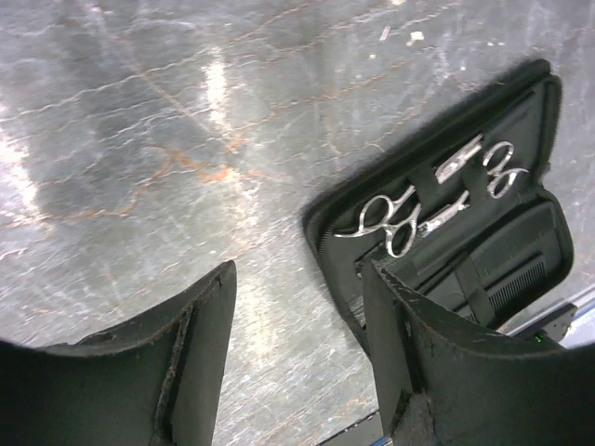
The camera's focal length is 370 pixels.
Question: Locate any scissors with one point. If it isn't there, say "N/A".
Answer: (387,219)

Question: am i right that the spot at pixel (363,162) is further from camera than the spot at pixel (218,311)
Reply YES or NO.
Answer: YES

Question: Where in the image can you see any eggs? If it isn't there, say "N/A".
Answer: N/A

